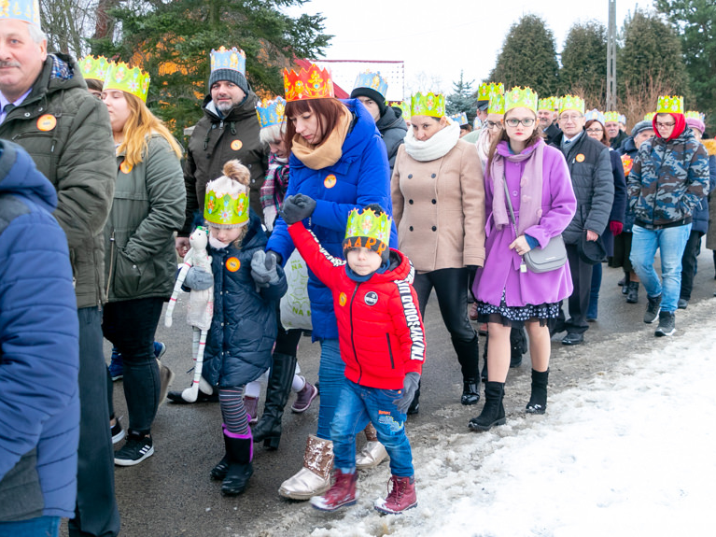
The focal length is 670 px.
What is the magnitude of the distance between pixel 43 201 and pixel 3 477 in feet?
2.53

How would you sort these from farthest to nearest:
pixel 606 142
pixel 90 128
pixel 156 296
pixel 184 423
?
pixel 606 142 > pixel 184 423 > pixel 156 296 > pixel 90 128

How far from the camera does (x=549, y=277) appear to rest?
4.74 meters

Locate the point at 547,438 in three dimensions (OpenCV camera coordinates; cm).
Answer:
(121, 108, 431)

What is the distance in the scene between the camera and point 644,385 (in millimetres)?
5241

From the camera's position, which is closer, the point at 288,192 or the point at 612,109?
the point at 288,192

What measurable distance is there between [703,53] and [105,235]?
1335 inches

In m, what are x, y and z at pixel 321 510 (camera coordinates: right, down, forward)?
(-0.19, 1.28, 3.57)

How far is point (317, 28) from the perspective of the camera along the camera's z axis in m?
14.7

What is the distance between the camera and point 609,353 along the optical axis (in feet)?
20.9

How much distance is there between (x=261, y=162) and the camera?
17.1 ft

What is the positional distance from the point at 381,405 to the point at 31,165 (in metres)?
2.19

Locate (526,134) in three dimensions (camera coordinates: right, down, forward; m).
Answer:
(1.17, -0.94, 4.70)

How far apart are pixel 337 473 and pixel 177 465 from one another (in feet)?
3.78

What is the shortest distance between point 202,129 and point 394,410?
296cm

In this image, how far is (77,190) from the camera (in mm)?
2745

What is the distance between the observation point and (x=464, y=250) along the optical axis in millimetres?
4795

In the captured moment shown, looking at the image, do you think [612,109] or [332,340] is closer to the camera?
[332,340]

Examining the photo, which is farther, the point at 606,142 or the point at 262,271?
the point at 606,142

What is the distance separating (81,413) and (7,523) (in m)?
0.98

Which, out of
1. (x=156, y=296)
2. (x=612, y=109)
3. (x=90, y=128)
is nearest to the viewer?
(x=90, y=128)

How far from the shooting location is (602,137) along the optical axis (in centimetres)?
795

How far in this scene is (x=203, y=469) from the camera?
414 centimetres
